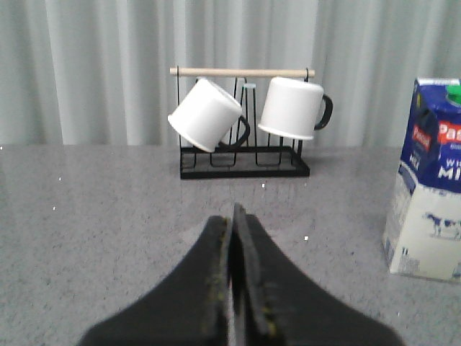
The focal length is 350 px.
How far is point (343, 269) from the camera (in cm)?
39.0
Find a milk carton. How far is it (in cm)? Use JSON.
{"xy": [421, 239], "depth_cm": 35.6}
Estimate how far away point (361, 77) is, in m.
0.75
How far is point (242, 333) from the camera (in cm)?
8.4
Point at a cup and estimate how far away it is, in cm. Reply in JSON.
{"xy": [292, 106], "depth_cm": 54.3}
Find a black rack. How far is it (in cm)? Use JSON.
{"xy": [269, 160], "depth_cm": 68.1}
